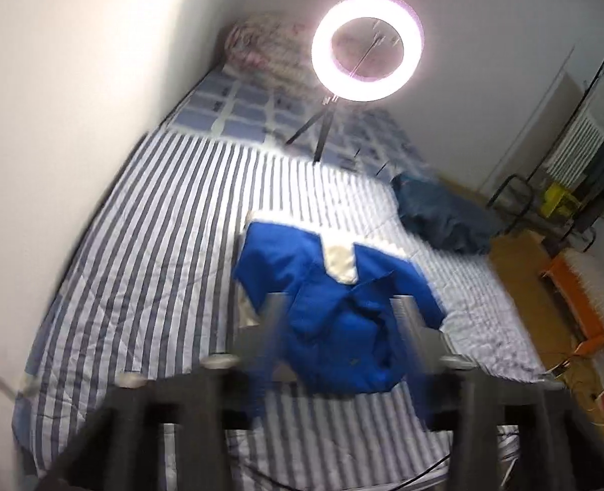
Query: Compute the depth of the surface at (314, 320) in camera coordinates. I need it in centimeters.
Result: 38.1 centimeters.
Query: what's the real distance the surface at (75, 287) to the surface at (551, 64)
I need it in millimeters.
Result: 2925 millimeters.
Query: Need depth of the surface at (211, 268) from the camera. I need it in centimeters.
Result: 47.0 centimeters.
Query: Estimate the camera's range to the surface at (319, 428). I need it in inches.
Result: 13.7 inches.
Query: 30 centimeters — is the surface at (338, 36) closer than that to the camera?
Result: No.
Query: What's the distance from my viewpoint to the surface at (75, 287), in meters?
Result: 0.345 meters.
